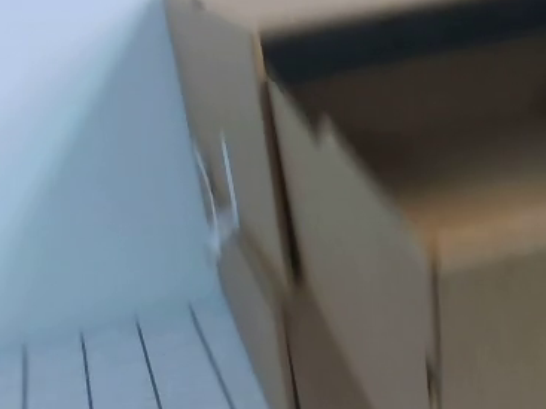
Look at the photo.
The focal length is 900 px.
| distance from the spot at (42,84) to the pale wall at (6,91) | 0.024 m |
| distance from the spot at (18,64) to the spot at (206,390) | 0.250 m |
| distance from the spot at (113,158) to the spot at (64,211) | 0.054 m |
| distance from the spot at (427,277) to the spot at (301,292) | 0.185 m |
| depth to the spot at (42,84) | 0.625 m |
